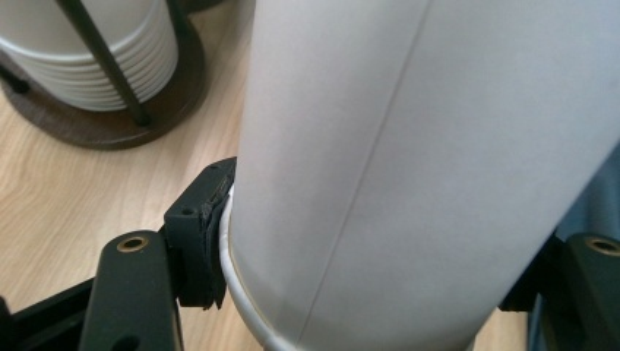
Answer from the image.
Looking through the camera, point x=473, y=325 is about 66 millimetres away.
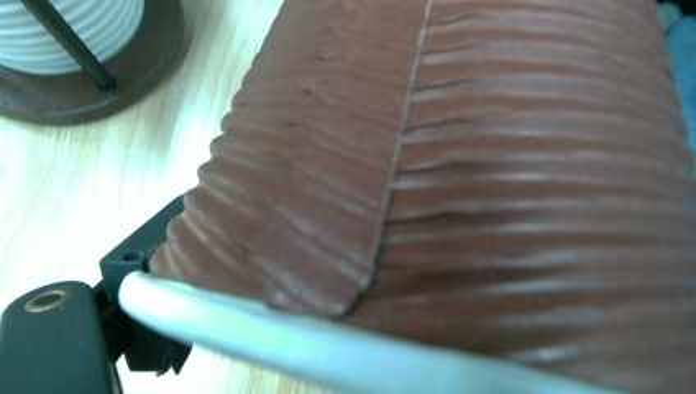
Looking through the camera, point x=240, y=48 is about 186 millimetres away.
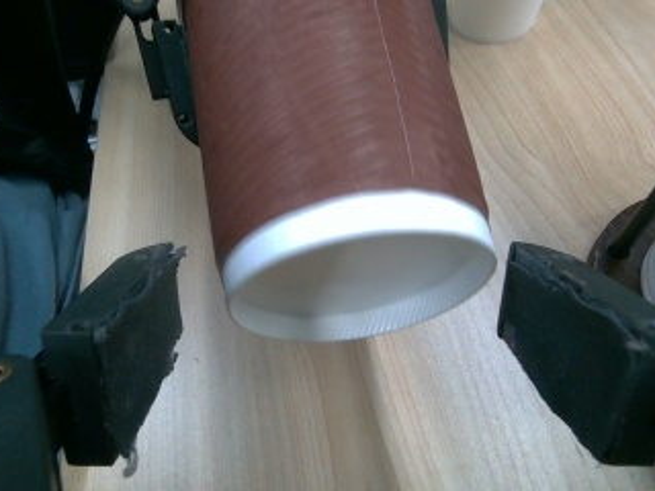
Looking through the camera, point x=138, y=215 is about 254 millimetres away.
